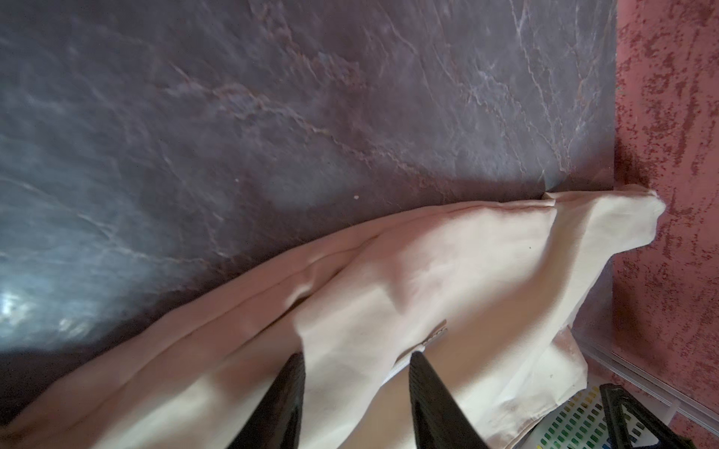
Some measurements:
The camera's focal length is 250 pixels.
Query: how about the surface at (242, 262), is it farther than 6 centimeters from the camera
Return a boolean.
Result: True
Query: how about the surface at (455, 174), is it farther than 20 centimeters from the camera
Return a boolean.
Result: False
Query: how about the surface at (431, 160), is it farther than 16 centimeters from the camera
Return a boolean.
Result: False
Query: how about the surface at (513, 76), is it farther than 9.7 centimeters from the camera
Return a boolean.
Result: True
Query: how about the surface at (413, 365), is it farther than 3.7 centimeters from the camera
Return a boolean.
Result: True
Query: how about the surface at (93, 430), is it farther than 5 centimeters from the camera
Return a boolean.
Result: True
